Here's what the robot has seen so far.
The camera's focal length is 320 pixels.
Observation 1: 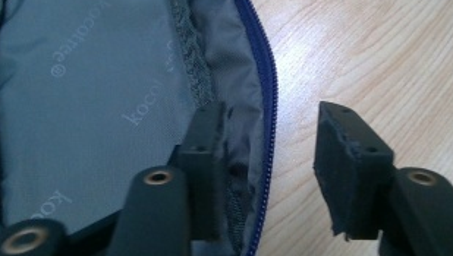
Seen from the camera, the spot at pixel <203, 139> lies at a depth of 8.5 centimeters.
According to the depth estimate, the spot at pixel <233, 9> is 13.4 centimeters from the camera.
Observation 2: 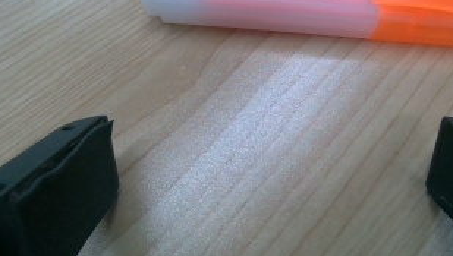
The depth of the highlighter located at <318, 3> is 10.4 centimeters.
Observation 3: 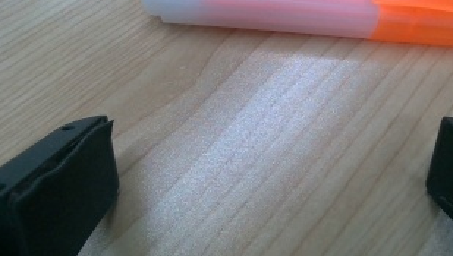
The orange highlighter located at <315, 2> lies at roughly 10.4 centimeters from the camera.
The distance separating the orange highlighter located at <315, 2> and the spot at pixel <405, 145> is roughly 5.5 centimeters.
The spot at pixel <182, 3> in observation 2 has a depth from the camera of 10.8 centimeters.
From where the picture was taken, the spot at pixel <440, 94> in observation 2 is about 10.2 centimeters away.
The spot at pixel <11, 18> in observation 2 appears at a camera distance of 12.5 centimeters.
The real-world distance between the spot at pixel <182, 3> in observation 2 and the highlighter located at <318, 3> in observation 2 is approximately 4.6 centimeters.
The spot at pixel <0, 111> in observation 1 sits 14.8 centimeters from the camera.
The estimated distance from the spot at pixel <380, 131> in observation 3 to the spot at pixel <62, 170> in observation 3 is 8.9 centimeters.
